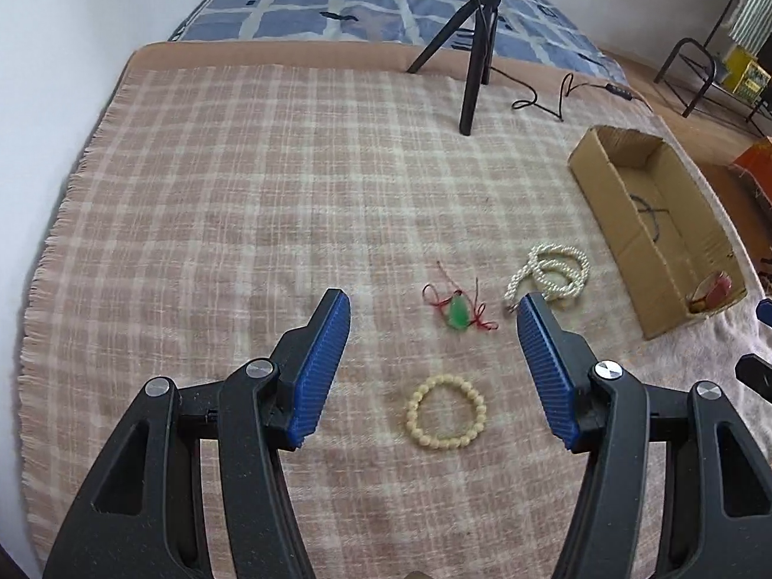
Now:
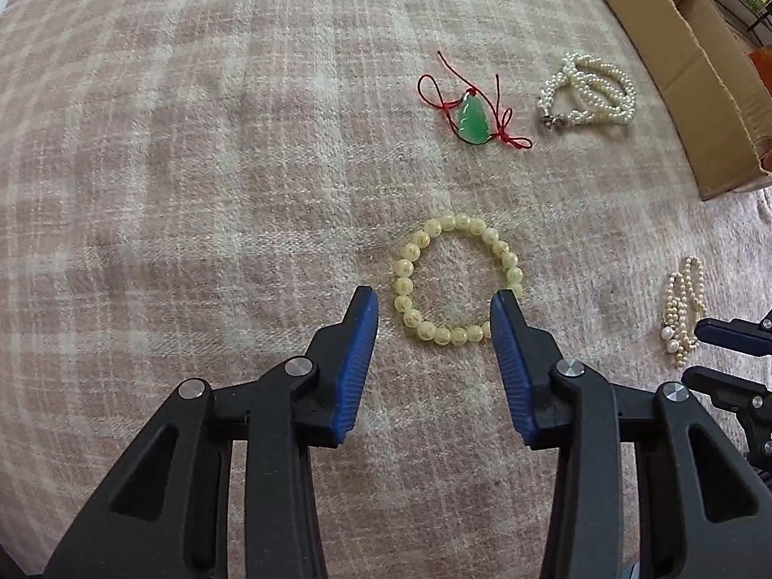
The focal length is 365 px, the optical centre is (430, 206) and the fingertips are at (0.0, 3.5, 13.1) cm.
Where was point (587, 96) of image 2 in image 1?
[543, 283]
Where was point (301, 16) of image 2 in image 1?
[344, 234]
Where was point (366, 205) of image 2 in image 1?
[390, 368]
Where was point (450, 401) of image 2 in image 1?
[438, 481]
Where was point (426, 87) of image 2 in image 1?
[428, 292]
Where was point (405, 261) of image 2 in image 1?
[413, 402]
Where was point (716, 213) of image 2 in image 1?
[661, 346]
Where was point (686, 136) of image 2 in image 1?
[635, 291]
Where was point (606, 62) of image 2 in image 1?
[566, 246]
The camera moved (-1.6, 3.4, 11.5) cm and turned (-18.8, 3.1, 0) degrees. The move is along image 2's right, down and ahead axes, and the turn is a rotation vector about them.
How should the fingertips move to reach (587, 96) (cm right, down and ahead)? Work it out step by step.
Match in image 1: (543, 283)
Lens distortion: too large to triangulate
Estimated depth ≈ 21.1 cm
Right of the camera ≈ 10.0 cm
Down from the camera ≈ -7.0 cm
From the fingertips = (right, down, depth) - fingertips = (10.0, -7.0, 21.1) - (0.0, 3.5, 13.1) = (10.0, -10.5, 8.0) cm
Between the fingers? no
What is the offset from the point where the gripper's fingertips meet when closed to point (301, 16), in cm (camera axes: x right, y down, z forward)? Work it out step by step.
Match in image 1: (344, 234)
Lens distortion: too large to triangulate
Estimated depth ≈ 18.3 cm
Right of the camera ≈ -7.6 cm
Down from the camera ≈ -11.1 cm
From the fingertips = (right, down, depth) - fingertips = (-7.6, -11.1, 18.3) - (0.0, 3.5, 13.1) = (-7.6, -14.6, 5.2) cm
Between the fingers? no
